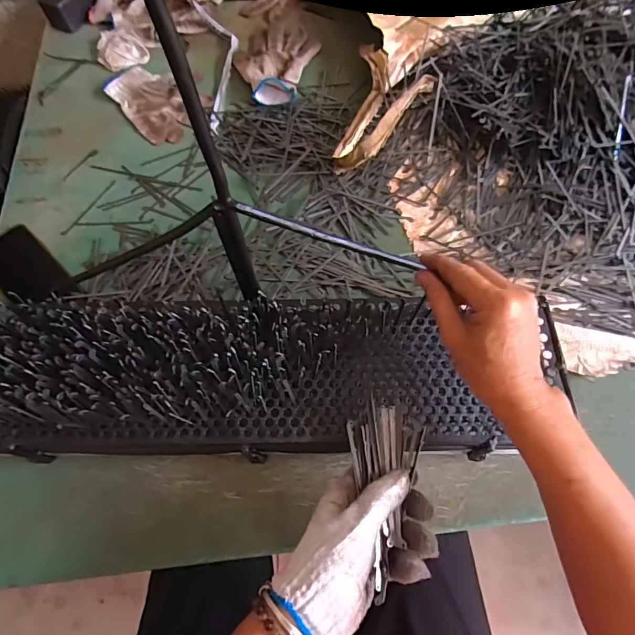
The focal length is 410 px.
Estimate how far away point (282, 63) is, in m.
0.673
